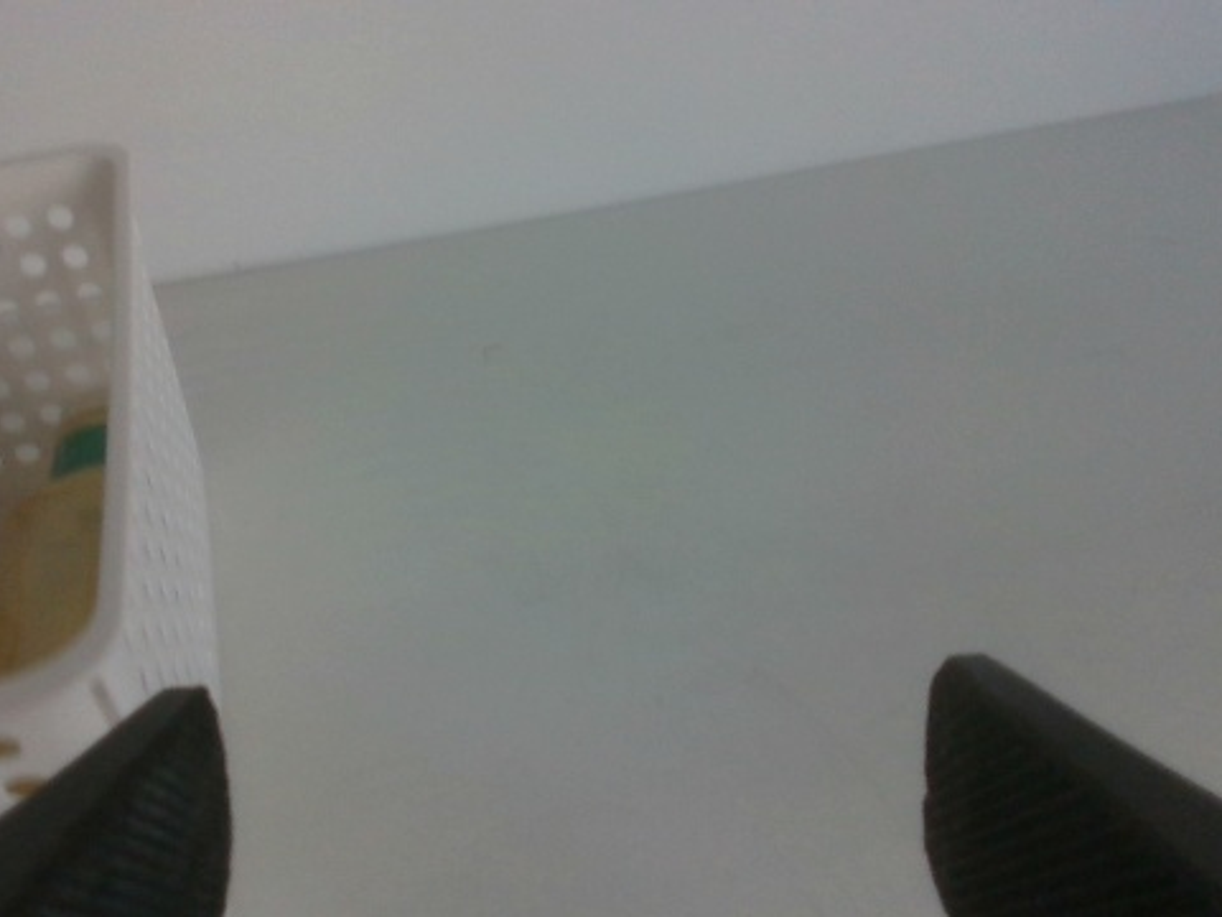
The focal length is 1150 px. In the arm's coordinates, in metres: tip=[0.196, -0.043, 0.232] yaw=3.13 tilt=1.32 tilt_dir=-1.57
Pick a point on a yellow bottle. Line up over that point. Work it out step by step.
Yellow bottle: at (39, 561)
Spot straight below the gripper: below the image
Offset right in the image ≈ -0.190 m
Offset up in the image ≈ 0.223 m
Image right, in the arm's axes = (cos(yaw), sin(yaw)) = (cos(3.13), sin(3.13)) = (-1.000, 0.012)
Image up, in the arm's axes = (-sin(yaw), cos(yaw)) = (-0.012, -1.000)
Move = offset right × image right + offset up × image up = -0.190 × (-1.000, 0.012) + 0.223 × (-0.012, -1.000) = (0.187, -0.225) m
Goal = tip + move = (0.196, -0.043) + (0.187, -0.225) = (0.383, -0.268) m
Distance to move = √(0.187² + (-0.225)²) = 0.293 m
Already lined up (within 0.02 m)? 0.293 ≥ 0.02, so no
